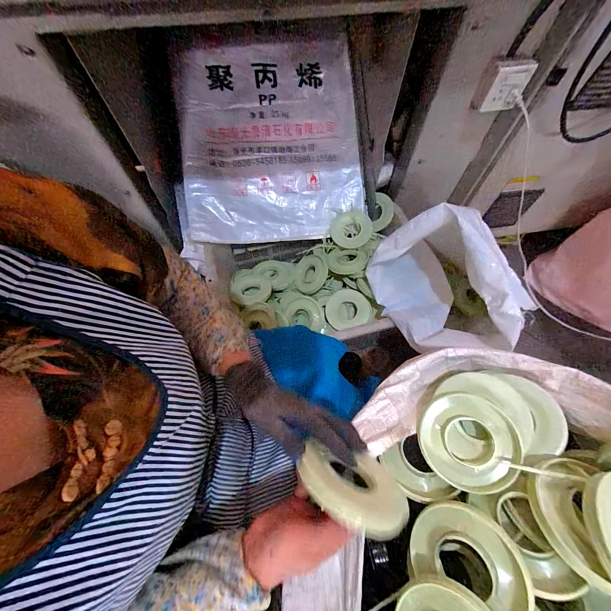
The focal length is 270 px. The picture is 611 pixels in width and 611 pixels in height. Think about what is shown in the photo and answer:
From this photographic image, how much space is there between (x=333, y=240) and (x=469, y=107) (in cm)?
46.1

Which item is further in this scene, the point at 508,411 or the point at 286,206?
the point at 286,206

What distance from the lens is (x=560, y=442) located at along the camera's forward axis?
380 mm

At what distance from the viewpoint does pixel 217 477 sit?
38.8cm

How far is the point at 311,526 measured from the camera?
28.0 cm

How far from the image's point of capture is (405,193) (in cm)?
93.7

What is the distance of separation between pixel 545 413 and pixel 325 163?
84.0 cm

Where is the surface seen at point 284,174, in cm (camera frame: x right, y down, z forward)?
(-6.8, -42.5, 86.7)

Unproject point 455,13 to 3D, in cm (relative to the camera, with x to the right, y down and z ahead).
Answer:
(26.7, -52.1, 47.9)

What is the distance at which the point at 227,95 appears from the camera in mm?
821

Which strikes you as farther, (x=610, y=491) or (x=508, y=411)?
(x=508, y=411)

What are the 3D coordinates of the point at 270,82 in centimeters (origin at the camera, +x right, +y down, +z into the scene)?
(-10.8, -69.1, 83.1)

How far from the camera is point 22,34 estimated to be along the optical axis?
0.44 m

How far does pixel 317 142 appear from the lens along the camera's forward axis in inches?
34.31

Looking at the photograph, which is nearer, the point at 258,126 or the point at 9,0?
the point at 9,0

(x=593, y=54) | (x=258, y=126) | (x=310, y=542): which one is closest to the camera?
(x=310, y=542)

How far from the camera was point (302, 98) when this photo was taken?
83.6cm

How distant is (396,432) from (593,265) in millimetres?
996

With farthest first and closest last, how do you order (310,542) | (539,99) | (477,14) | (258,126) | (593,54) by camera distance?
(258,126) → (539,99) → (593,54) → (477,14) → (310,542)

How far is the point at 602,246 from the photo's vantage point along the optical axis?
86.7cm

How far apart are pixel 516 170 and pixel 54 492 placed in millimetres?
1092

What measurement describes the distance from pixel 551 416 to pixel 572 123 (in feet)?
2.31

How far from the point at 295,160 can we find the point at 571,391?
2.871 feet
